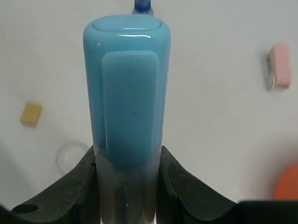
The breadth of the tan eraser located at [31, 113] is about 2.7 cm.
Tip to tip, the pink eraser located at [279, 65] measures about 6.7 cm.
